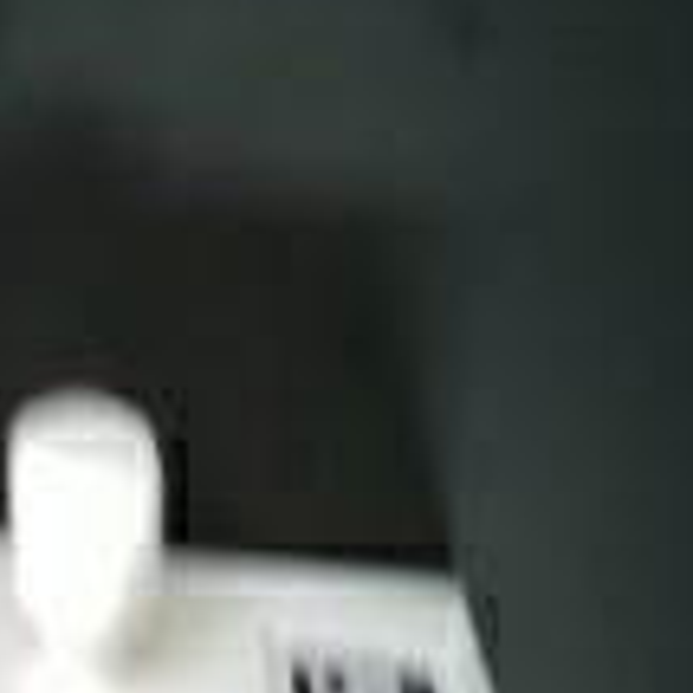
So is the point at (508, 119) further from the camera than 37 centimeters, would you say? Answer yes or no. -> no
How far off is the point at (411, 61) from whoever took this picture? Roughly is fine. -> roughly 15 centimeters
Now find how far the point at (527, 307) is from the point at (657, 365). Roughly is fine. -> roughly 2 centimeters
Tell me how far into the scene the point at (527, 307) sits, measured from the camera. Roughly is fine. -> roughly 16 centimeters
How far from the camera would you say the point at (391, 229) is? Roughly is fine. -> roughly 15 centimeters
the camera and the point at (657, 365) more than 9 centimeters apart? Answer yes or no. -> yes
